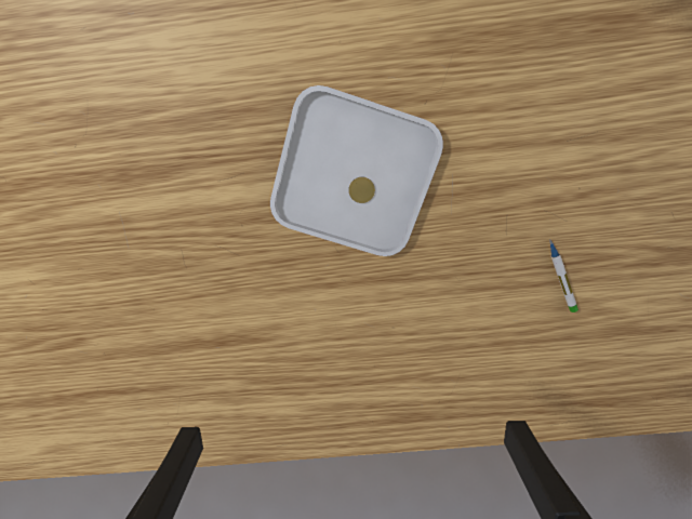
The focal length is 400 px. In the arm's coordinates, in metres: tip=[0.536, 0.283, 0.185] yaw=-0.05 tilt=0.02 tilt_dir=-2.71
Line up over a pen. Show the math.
Pen: pixel (563, 279)
Spot straight below the gripper: (354, 231)
Error right in the picture ≈ 0.207 m
Error up in the picture ≈ -0.051 m
Picture right, in the arm's axes = (cos(yaw), sin(yaw)) = (cos(-0.05), sin(-0.05)) = (0.999, -0.050)
Picture up, in the arm's axes = (-sin(yaw), cos(yaw)) = (0.050, 0.999)
Move = error right × picture right + error up × picture up = 0.207 × (0.999, -0.050) + (-0.051) × (0.050, 0.999) = (0.204, -0.061) m
Goal = tip + move = (0.536, 0.283) + (0.204, -0.061) = (0.740, 0.222) m
Length of the move = √(0.204² + (-0.061)²) = 0.213 m
Lined up to begin with (within 0.02 m)? 0.213 ≥ 0.02, so no
